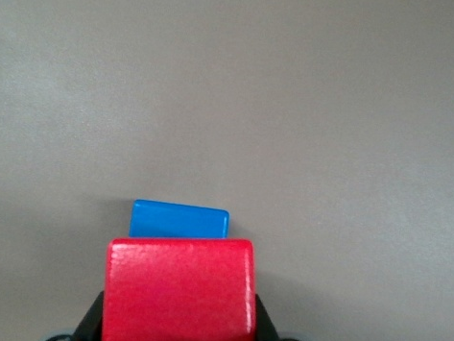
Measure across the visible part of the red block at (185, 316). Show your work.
Real size ~ 4.9 cm
Edges: (103, 316), (254, 316)
Size in pixels = 254 - 103 = 151 px
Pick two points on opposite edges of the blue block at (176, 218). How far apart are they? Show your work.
Real size ~ 4.9 cm
Edges: (132, 218), (229, 220)
Size in pixels = sqrt((229 - 132)**2 + (220 - 218)**2) = 97 px
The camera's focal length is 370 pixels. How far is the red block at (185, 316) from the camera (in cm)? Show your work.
Depth = focal length * real size / size in pixels = 370 * 4.9 / 151 = 12.0 cm
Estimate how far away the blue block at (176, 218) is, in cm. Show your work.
Depth = focal length * real size / size in pixels = 370 * 4.9 / 97 = 18.7 cm
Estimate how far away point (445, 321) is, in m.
0.245
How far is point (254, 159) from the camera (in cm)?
24.1
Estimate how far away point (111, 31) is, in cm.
23.9
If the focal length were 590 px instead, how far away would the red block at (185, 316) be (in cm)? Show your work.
Depth = focal length * real size / size in pixels = 590 * 4.9 / 151 = 19.1 cm
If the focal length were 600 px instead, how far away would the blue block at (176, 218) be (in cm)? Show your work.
Depth = focal length * real size / size in pixels = 600 * 4.9 / 97 = 30.3 cm
